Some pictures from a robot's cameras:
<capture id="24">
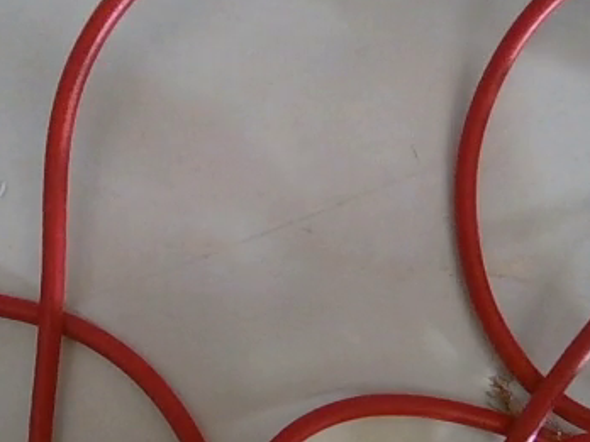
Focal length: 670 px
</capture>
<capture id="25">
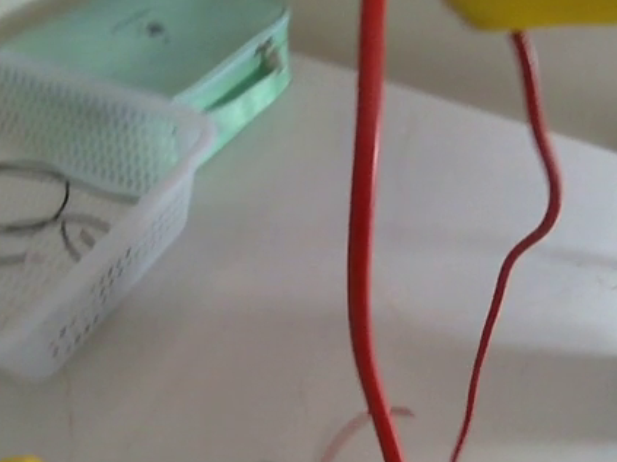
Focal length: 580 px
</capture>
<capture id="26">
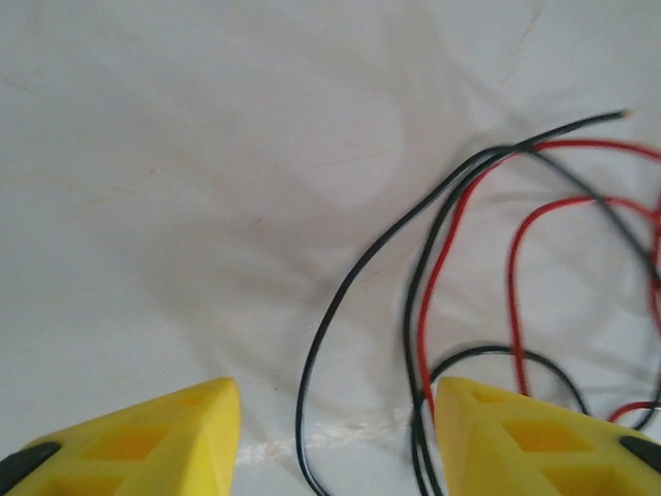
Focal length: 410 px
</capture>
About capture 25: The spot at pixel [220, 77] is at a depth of 56cm.
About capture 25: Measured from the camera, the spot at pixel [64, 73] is 53cm away.
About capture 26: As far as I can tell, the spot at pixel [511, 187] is 16cm from the camera.
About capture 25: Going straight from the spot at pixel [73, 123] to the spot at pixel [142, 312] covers 20cm.
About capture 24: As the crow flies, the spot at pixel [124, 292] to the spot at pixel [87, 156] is 2cm.
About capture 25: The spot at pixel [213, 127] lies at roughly 47cm from the camera.
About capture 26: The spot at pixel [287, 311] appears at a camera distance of 15cm.
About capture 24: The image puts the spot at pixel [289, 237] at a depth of 10cm.
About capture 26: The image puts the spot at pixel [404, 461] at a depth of 16cm.
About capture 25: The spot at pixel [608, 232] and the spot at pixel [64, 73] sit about 52cm from each other.
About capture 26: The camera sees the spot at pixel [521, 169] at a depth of 16cm.
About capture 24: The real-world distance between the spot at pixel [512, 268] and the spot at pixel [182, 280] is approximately 5cm.
